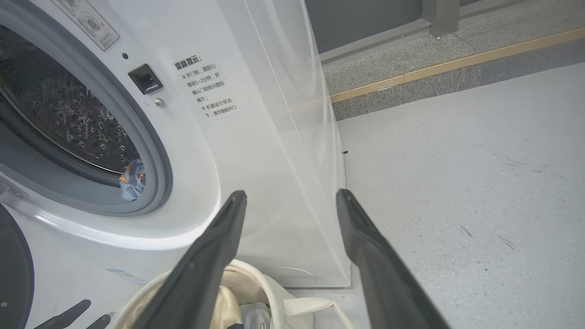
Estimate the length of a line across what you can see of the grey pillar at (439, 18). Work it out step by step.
Real size ≈ 12.6 cm
Endpoints: (424, 18), (458, 18)
Apparent size = 458 − 424 = 34 px
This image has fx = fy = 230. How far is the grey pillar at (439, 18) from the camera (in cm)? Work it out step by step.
Distance = focal length × real size ÷ apparent size = 230 × 12.6 ÷ 34 = 85.2 cm
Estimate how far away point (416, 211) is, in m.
0.551
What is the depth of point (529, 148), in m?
0.560
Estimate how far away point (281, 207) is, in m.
0.282
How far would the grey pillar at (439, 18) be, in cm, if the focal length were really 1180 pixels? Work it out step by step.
Distance = focal length × real size ÷ apparent size = 1180 × 12.6 ÷ 34 = 437.3 cm
